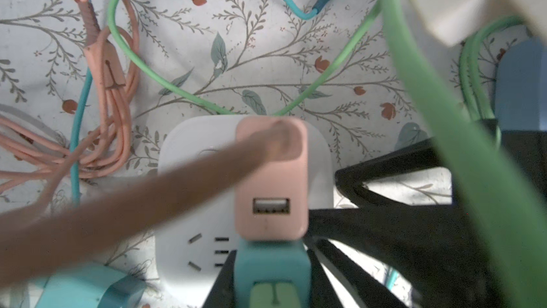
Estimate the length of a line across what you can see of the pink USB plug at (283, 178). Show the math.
Actual size ≈ 2.1 cm
Endpoints: (246, 178), (307, 178)
Apparent size = 307 - 246 = 61 px
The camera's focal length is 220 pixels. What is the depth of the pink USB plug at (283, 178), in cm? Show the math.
Distance = focal length × actual size / apparent size = 220 × 2.1 / 61 = 7.6 cm
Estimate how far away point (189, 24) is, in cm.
15.5
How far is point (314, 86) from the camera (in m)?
0.15
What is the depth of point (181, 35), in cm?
15.5
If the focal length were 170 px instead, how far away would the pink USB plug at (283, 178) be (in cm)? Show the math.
Distance = focal length × actual size / apparent size = 170 × 2.1 / 61 = 5.9 cm
